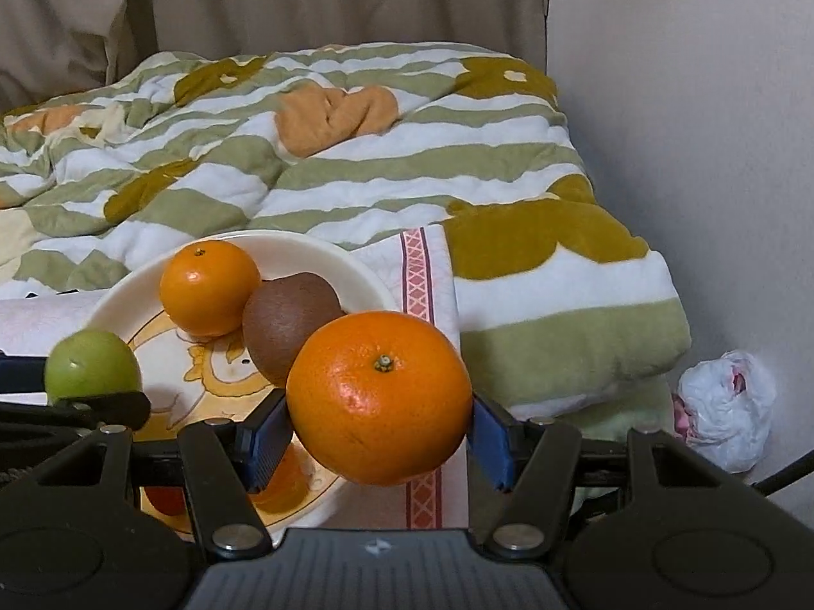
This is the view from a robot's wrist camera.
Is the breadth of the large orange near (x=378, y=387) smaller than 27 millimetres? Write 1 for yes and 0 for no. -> 0
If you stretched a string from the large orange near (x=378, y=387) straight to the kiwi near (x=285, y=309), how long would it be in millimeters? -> 125
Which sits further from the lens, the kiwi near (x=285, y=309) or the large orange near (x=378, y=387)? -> kiwi
